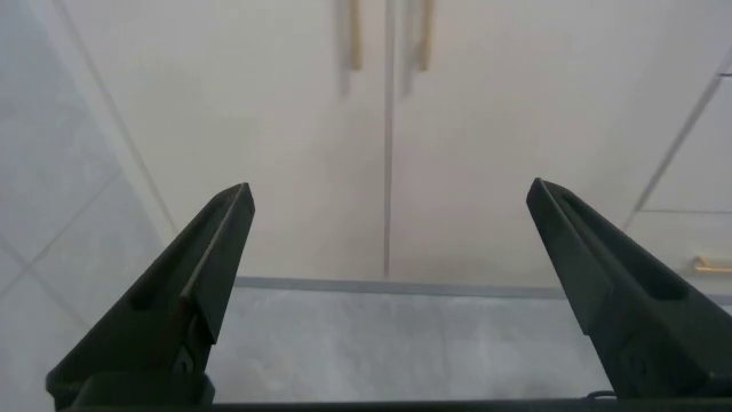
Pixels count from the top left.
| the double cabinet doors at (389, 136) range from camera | 0.515 metres |
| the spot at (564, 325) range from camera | 0.777 metres |
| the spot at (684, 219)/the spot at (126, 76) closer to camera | The spot at (126, 76) |
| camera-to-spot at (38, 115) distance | 0.449 metres |
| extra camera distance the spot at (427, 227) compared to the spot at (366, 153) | 0.091 metres |
